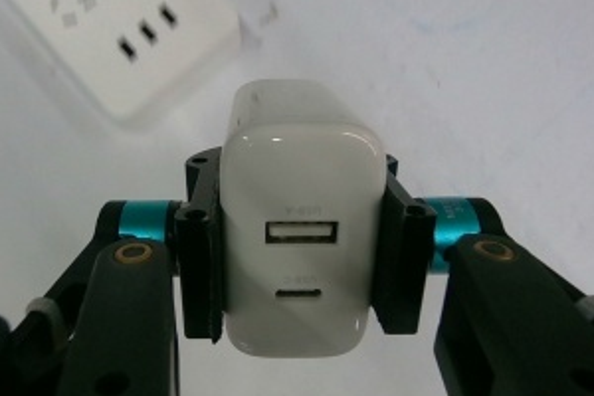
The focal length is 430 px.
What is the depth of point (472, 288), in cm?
6.8
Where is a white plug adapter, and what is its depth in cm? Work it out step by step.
Position in the image: (301, 167)
Opposite edges: (224, 219), (377, 219)
Apparent size = 377 - 224 = 153 px
Real size ~ 3.2 cm
Depth = focal length * real size / apparent size = 430 * 3.2 / 153 = 9.0 cm
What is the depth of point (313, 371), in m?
0.23
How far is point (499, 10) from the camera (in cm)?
25.6
